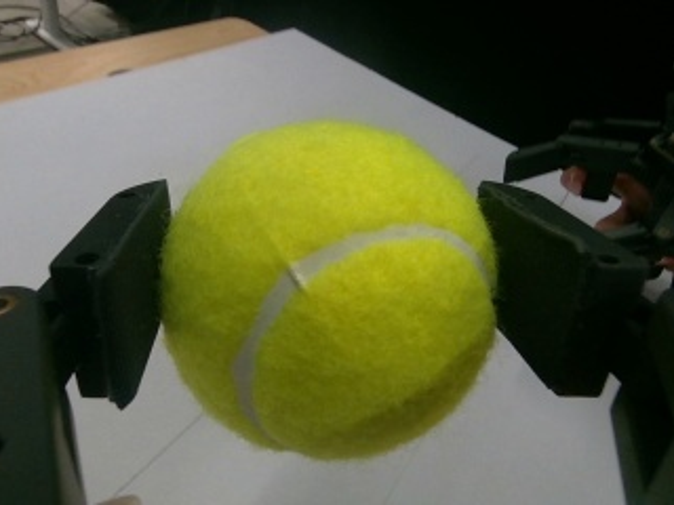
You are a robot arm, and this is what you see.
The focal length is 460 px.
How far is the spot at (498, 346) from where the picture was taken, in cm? 31 cm
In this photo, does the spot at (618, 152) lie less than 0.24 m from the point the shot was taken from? nope
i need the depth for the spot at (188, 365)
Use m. 0.07 m
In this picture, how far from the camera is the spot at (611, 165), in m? 0.34 m
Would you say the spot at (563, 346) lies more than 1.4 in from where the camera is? yep
